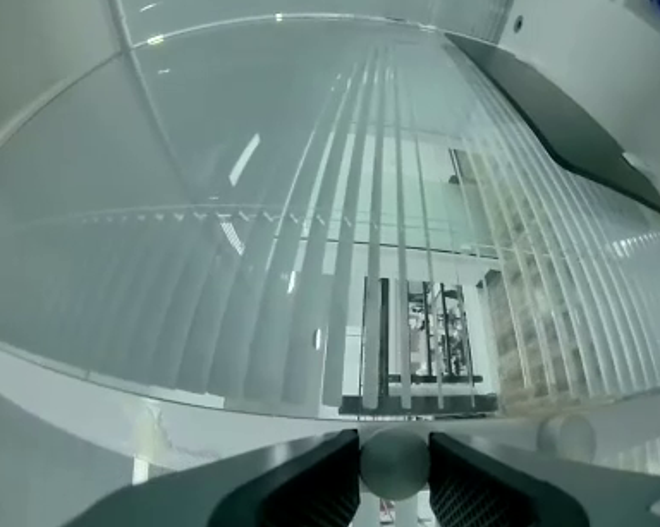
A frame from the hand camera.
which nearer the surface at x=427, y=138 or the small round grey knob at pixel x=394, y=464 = The small round grey knob at pixel x=394, y=464
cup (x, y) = Not in view
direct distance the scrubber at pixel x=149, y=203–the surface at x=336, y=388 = Scrubber not found
